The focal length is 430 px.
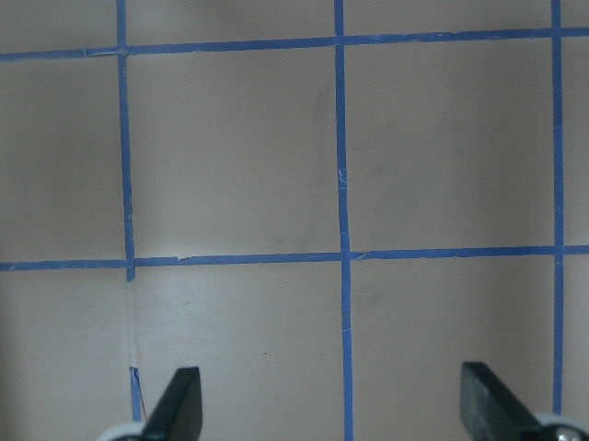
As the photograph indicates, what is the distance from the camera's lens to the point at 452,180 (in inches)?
18.67

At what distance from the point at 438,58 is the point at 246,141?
0.758 feet

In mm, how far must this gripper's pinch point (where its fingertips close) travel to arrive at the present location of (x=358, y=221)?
329

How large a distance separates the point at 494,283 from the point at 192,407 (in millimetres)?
428

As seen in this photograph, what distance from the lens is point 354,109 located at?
47.3 cm

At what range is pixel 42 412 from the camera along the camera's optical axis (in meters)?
0.498

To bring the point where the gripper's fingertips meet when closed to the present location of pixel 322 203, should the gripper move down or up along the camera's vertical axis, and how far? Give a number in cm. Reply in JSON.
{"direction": "up", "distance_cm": 7.6}

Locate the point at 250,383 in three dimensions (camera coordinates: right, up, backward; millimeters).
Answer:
(-57, -192, -491)

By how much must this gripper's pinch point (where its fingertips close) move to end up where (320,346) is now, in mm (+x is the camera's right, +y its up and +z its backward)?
(13, -88, -328)

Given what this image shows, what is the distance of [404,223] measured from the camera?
47.8 centimetres

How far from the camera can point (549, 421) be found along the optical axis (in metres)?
0.484

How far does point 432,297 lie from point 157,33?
42.8 centimetres

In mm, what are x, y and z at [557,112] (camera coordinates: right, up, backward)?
(283, 116, -467)

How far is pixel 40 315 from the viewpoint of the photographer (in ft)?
1.616

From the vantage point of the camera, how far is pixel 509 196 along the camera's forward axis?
1.553ft

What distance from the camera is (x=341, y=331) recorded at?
1.594ft

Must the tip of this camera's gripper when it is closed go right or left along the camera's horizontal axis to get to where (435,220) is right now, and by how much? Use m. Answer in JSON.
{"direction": "right", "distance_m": 0.141}

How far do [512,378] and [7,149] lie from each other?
0.633 metres

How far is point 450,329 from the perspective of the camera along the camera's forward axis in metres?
0.483

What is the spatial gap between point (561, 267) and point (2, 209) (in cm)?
64.0

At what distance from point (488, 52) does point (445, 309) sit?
289mm

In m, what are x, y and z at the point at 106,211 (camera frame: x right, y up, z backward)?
(-0.221, 0.007, -0.485)
